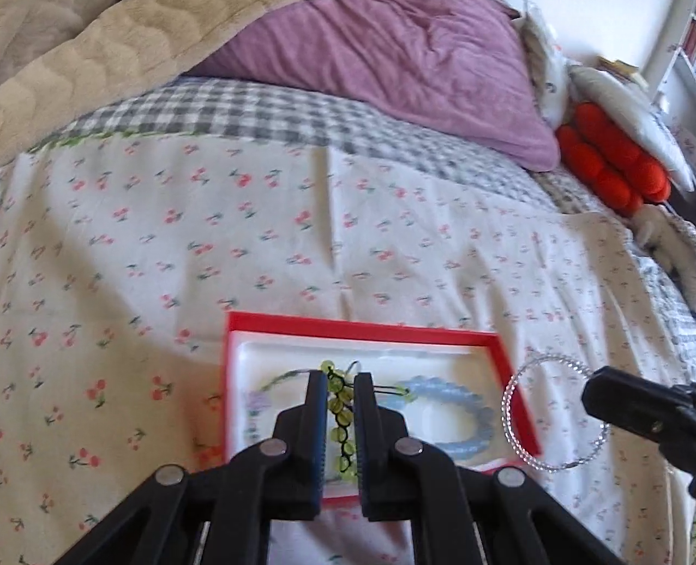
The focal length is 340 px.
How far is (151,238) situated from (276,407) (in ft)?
0.536

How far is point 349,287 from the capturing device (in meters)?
0.259

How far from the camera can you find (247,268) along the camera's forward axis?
0.772ft

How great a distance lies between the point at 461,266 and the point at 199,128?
295 mm

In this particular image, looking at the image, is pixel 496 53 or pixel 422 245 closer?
pixel 422 245

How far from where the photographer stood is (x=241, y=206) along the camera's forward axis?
266mm

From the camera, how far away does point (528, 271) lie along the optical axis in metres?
0.355

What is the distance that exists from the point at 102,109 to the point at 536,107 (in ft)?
2.700

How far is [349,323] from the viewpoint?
17.8 cm

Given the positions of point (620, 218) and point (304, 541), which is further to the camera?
point (620, 218)

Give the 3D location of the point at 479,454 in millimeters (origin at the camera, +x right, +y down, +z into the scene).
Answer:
(78, 99, 167)

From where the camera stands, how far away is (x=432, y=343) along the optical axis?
205 millimetres

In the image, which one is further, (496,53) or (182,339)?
(496,53)

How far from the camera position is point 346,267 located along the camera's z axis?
10.88 inches

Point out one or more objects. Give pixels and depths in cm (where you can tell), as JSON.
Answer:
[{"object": "thin dark bracelet", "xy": [274, 384]}, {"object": "clear bead bracelet", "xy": [552, 416]}, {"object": "green bead bracelet", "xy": [339, 419]}, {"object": "red jewelry box", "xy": [361, 333], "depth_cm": 18.4}, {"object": "blue bead bracelet", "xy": [454, 392]}]

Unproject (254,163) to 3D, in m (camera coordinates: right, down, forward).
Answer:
(-0.082, -0.105, 0.276)

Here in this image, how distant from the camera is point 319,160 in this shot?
0.298 metres
